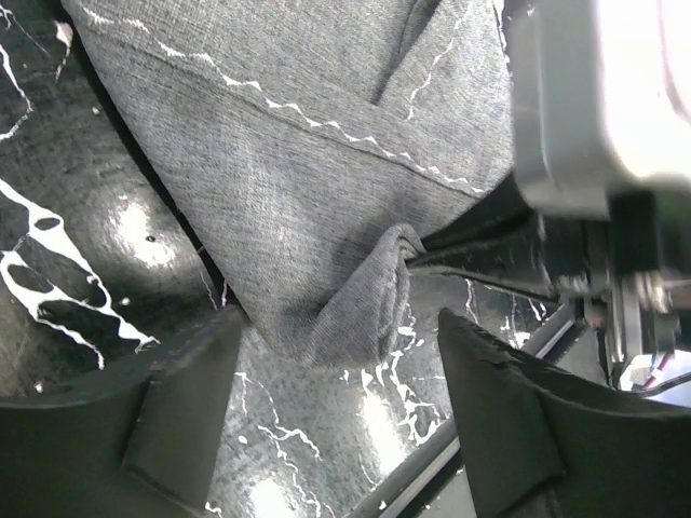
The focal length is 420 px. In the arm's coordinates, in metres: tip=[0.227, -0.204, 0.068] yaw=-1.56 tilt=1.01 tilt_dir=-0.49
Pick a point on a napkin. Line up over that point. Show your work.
Napkin: pixel (362, 308)
Going straight down, the gripper lands at: (284, 304)
Error right in the picture: about 0.021 m
Error up in the picture: about 0.001 m
Picture right, in the arm's axes = (cos(yaw), sin(yaw)) = (cos(-1.56), sin(-1.56)) = (0.011, -1.000)
Picture up, in the arm's axes = (-sin(yaw), cos(yaw)) = (1.000, 0.011)
Move = error right * picture right + error up * picture up = 0.021 * (0.011, -1.000) + 0.001 * (1.000, 0.011) = (0.001, -0.021) m
Target = tip + move = (0.227, -0.204) + (0.001, -0.021) = (0.228, -0.225) m
Length of the move = sqrt(0.001^2 + (-0.021)^2) = 0.021 m
Lined up already (within 0.02 m)? 0.021 >= 0.02, so no
